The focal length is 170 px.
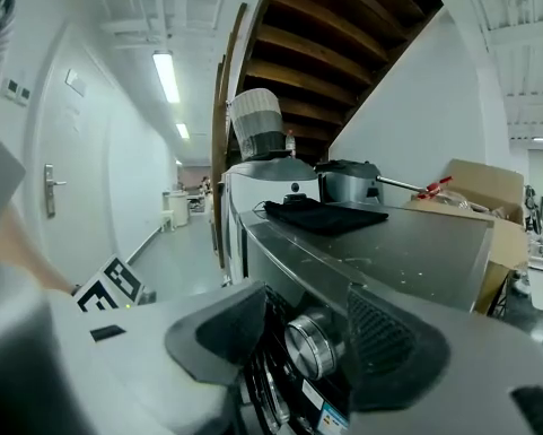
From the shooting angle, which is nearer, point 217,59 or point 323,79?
point 323,79

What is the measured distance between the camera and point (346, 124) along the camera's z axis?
1.642 meters

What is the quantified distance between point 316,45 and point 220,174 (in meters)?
1.503

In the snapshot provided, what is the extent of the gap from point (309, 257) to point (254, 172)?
74.6 centimetres

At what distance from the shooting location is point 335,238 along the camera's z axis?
28.8cm

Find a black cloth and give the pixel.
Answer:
[322,216]

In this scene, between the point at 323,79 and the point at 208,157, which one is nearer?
the point at 323,79

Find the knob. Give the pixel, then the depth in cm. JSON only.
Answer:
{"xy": [311, 345], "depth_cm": 13.5}

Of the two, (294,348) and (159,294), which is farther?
(159,294)

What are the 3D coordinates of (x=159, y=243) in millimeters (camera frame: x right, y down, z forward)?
(-1893, 462, 2719)

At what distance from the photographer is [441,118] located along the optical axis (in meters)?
0.772

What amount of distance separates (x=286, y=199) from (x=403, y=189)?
1.103 m

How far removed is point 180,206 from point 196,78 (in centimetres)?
271.7

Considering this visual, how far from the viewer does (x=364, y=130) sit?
1462mm

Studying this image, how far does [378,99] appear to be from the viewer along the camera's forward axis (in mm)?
1206

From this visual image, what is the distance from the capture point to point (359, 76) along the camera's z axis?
108.8 centimetres

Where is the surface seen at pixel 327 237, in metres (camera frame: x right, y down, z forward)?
(0.102, 0.039, 0.300)

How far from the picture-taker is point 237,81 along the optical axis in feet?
3.462

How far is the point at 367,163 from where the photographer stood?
1.189 metres
